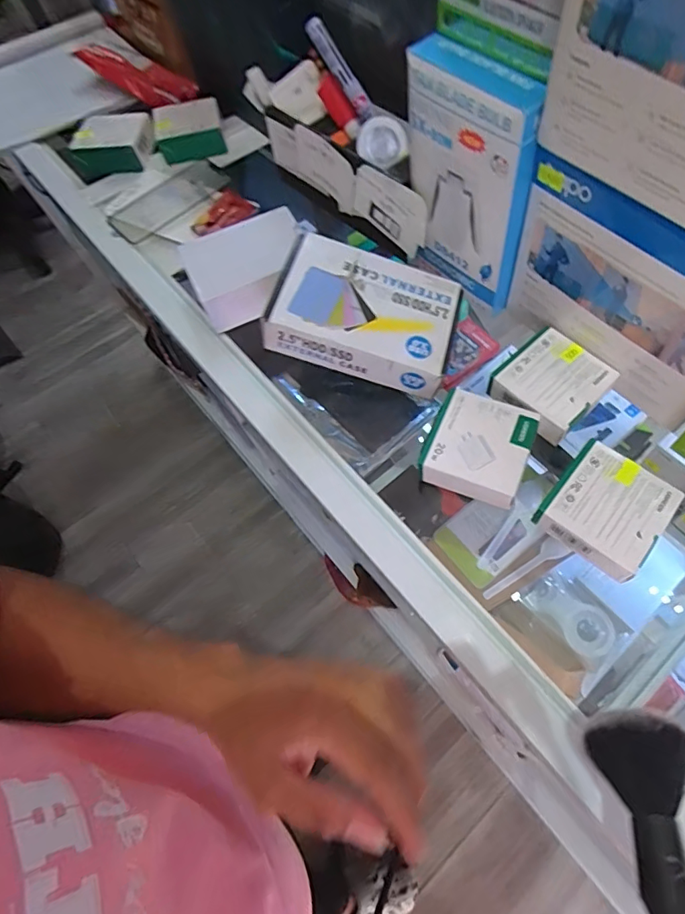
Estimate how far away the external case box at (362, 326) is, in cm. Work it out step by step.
Opposite edges: (277, 287), (451, 342)
True span ≈ 15.6 cm
Span in pixels = √((451 − 277)² + (342 − 287)²) = 182 px
Focal length ≈ 480 px
Depth = focal length × true span ÷ span in pixels = 480 × 15.6 ÷ 182 = 41.1 cm
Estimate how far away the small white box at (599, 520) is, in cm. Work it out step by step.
Opposite edges: (560, 478), (656, 544)
True span ≈ 8.5 cm
Span in pixels = √((656 − 560)² + (544 − 478)²) = 116 px
Depth = focal length × true span ÷ span in pixels = 480 × 8.5 ÷ 116 = 35.2 cm
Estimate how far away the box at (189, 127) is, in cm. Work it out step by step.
Opposite edges: (154, 137), (221, 124)
True span ≈ 8.3 cm
Span in pixels = √((221 − 154)² + (137 − 124)²) = 68 px
Depth = focal length × true span ÷ span in pixels = 480 × 8.3 ÷ 68 = 58.6 cm
